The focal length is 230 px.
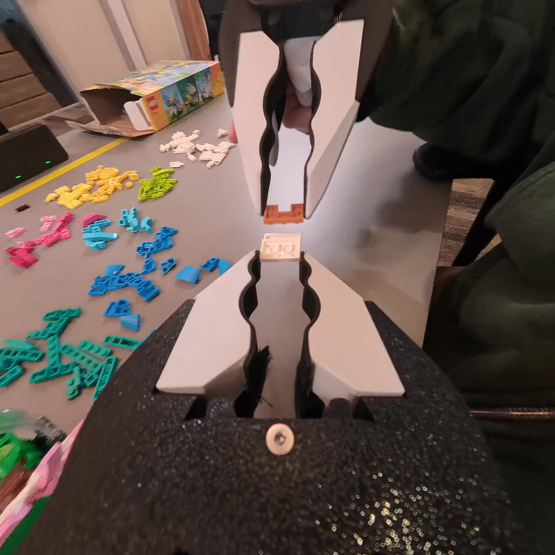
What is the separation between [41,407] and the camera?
0.174 m

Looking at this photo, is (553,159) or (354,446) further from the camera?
(553,159)

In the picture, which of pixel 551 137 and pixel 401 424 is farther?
pixel 551 137

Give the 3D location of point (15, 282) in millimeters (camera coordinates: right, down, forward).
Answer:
(-286, 5, 254)

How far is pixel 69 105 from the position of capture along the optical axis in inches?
117.12

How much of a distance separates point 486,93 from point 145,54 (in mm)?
5054

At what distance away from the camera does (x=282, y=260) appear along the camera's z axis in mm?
134

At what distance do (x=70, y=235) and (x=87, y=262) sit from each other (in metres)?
0.069

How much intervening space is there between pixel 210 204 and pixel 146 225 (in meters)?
0.085

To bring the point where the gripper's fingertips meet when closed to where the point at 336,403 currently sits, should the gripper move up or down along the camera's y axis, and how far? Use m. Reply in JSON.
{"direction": "down", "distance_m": 0.047}

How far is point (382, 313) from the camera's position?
0.089 m

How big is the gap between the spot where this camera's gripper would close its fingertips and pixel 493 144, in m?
0.272

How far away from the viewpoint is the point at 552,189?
14.0 cm

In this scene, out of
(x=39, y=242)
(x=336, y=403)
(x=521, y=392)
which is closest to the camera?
(x=336, y=403)

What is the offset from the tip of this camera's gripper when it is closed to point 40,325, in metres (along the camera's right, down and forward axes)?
(-0.223, 0.060, 0.067)

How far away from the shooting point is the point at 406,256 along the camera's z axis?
0.236 m

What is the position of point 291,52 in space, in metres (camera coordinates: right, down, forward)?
(0.009, -0.142, 0.147)

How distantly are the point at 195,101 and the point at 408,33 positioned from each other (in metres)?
0.524

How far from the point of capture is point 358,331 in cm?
8.1

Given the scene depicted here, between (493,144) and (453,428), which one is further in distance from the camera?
(493,144)

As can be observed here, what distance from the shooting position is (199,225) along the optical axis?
0.291 m

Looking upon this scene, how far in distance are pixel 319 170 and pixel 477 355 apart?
6.66 inches

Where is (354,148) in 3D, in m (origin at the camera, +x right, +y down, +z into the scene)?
(0.126, -0.212, 0.382)

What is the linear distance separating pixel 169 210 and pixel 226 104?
40.4cm

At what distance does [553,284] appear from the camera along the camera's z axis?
137 mm

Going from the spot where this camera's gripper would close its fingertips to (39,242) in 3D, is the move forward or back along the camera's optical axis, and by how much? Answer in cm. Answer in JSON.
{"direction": "forward", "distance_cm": 13.6}

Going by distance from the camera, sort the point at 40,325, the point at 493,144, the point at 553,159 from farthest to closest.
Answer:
the point at 493,144 → the point at 40,325 → the point at 553,159
